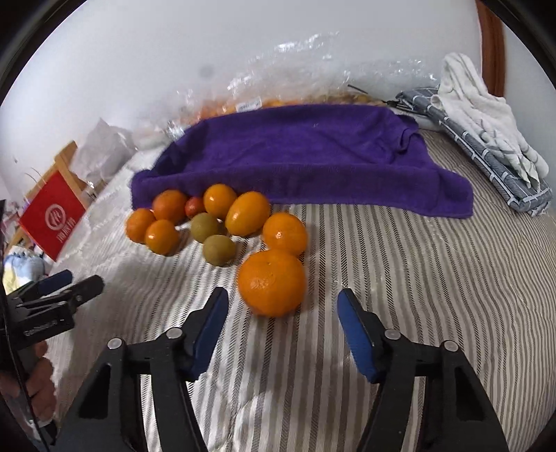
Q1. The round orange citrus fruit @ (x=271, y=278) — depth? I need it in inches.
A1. 4.5 inches

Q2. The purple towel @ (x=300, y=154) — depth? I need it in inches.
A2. 9.9 inches

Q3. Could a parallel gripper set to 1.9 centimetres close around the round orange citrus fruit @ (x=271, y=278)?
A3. No

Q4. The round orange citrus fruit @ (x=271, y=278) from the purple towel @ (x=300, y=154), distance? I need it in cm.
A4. 18.8 centimetres

